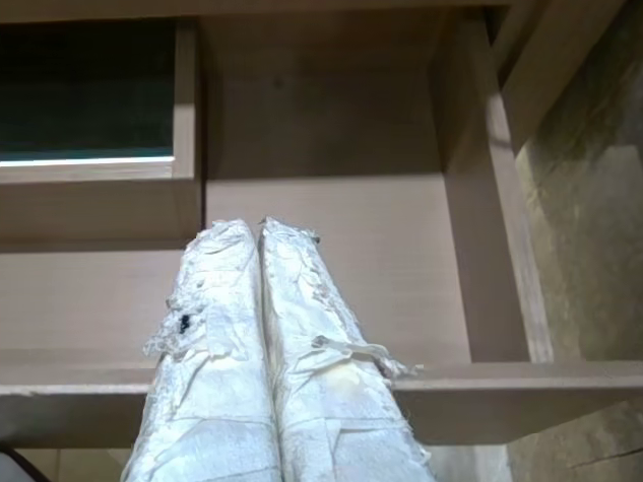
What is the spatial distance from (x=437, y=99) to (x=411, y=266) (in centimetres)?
18.6

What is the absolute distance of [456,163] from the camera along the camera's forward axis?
0.66 m

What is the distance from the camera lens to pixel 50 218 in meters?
0.57

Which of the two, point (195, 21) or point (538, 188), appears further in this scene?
point (538, 188)

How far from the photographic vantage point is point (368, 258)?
65.0cm

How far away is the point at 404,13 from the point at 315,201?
20.3 cm

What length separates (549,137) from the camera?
0.74 metres

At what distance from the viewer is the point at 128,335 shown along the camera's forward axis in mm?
586

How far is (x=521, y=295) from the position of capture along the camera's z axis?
529 millimetres

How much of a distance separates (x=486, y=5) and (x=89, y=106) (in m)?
0.43

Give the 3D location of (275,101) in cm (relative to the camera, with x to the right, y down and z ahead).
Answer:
(-5.4, -15.1, 71.9)

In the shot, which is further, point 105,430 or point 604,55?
point 604,55

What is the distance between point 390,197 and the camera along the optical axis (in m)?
0.68

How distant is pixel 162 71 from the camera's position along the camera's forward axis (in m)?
0.77

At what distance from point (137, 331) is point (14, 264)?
0.14 meters

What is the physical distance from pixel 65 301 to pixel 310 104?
33.5 centimetres

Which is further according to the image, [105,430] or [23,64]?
[23,64]

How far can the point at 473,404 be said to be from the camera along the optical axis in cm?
44.1

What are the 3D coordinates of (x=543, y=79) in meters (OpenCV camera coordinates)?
(0.202, -0.150, 0.667)

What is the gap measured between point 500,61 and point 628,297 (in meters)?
0.24

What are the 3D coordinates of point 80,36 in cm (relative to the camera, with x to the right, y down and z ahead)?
(-29.8, -25.5, 77.5)
